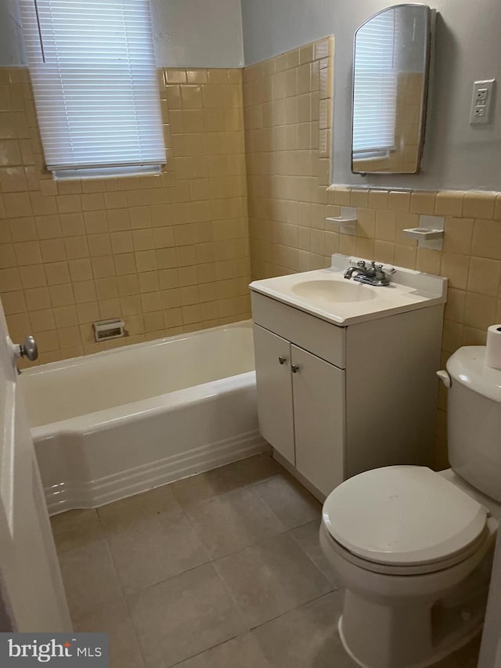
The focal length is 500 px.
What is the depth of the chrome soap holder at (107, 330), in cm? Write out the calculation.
Opposite edges: (93, 332), (125, 327)
Actual span ≈ 17.4 cm
Span in pixels = √((125 − 93)² + (332 − 327)²) = 32 px
Depth = focal length × actual span / span in pixels = 500 × 17.4 / 32 = 271.9 cm
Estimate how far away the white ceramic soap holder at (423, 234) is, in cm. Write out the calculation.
Opposite edges: (402, 231), (444, 231)
Actual span ≈ 14.4 cm
Span in pixels = 444 − 402 = 42 px
Depth = focal length × actual span / span in pixels = 500 × 14.4 / 42 = 171.4 cm
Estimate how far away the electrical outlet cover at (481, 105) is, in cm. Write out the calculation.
Opposite edges: (484, 79), (480, 126)
Actual span ≈ 13.7 cm
Span in pixels = √((484 − 480)² + (126 − 79)²) = 47 px
Depth = focal length × actual span / span in pixels = 500 × 13.7 / 47 = 145.7 cm
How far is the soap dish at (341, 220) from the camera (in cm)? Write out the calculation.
Opposite edges: (325, 220), (357, 220)
Actual span ≈ 13.2 cm
Span in pixels = 357 − 325 = 32 px
Depth = focal length × actual span / span in pixels = 500 × 13.2 / 32 = 206.2 cm
